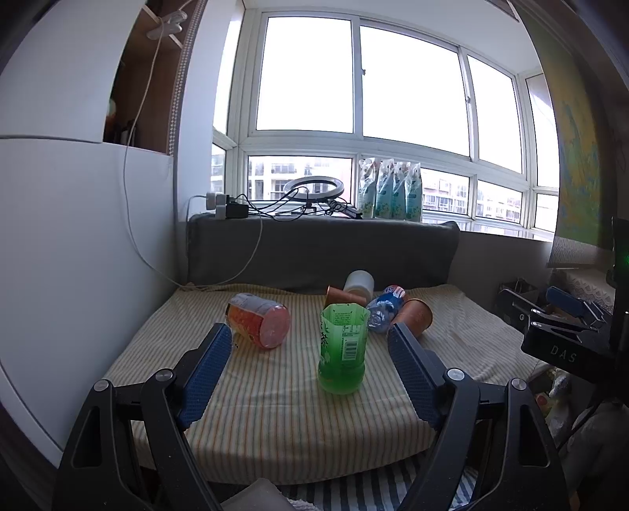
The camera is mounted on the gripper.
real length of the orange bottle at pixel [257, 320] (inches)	4.7
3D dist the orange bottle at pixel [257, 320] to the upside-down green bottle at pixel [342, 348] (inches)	6.2
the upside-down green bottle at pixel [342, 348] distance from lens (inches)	10.7
